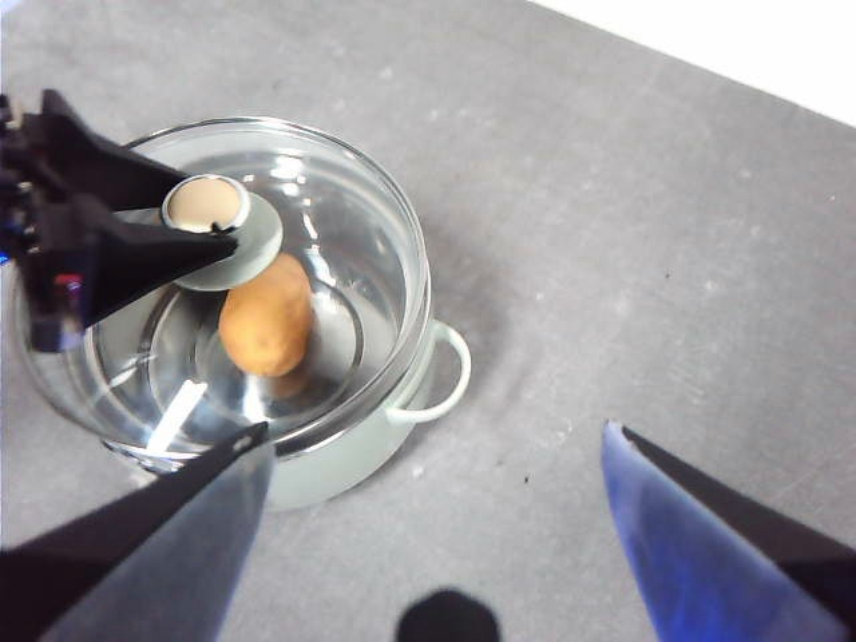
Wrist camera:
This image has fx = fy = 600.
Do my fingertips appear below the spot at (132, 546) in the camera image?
No.
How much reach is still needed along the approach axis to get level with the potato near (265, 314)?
27.4 cm.
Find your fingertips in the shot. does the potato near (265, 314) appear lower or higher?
Higher.
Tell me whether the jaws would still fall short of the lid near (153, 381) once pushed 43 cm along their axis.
No.
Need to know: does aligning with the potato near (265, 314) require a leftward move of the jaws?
Yes.
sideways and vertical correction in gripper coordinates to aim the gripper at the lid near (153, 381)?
Left: 19.7 cm, down: 12.0 cm.
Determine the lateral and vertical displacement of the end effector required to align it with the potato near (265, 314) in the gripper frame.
Left: 11.9 cm, down: 7.5 cm.
